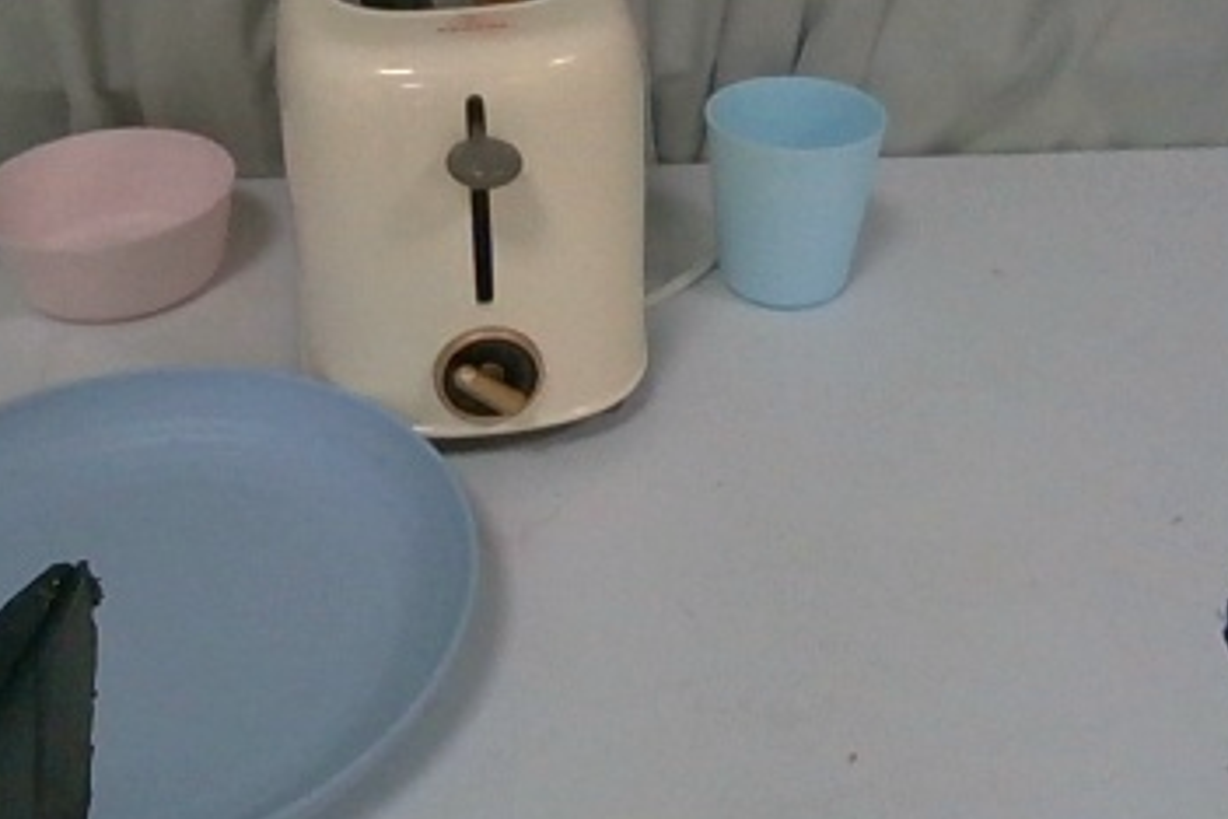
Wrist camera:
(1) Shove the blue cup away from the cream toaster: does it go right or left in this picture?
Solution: right
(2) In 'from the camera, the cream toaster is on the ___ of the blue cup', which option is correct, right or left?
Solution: left
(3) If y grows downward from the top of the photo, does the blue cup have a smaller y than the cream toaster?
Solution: no
